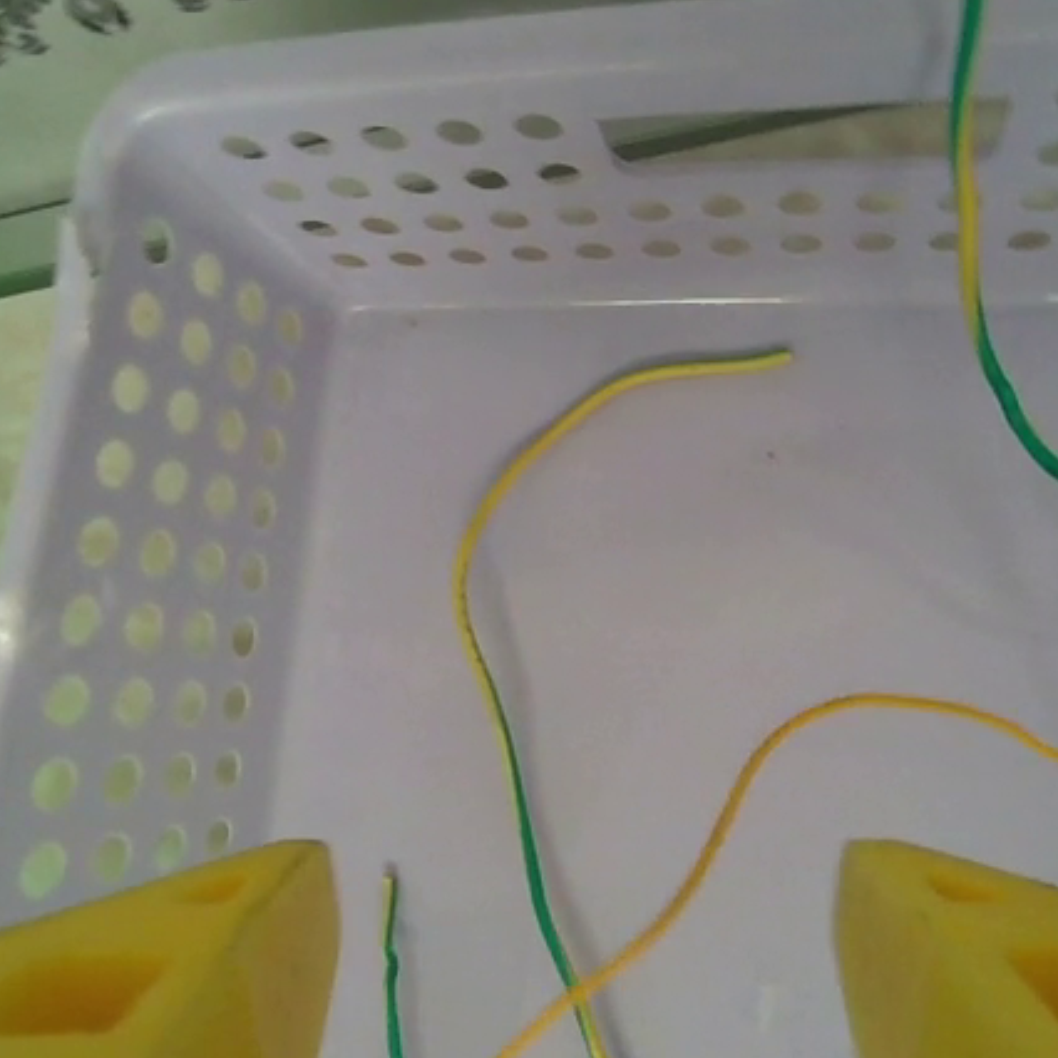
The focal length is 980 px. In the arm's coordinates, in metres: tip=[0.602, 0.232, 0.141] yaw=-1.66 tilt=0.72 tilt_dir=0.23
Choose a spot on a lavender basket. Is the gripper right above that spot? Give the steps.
Lavender basket: pixel (160, 634)
Going straight down, the gripper lands at: (733, 808)
Offset right in the picture: about -0.108 m
Offset up in the picture: about 0.036 m
Picture right, in the arm's axes = (cos(yaw), sin(yaw)) = (cos(-1.66), sin(-1.66)) = (-0.089, -0.996)
Picture up, in the arm's axes = (-sin(yaw), cos(yaw)) = (0.996, -0.089)
Move = offset right * picture right + offset up * picture up = -0.108 * (-0.089, -0.996) + 0.036 * (0.996, -0.089) = (0.045, 0.104) m
New position = tip + move = (0.602, 0.232) + (0.045, 0.104) = (0.647, 0.336) m
Length of the move = sqrt(0.045^2 + 0.104^2) = 0.113 m
Lined up (within 0.02 m)? 0.113 >= 0.02, so no
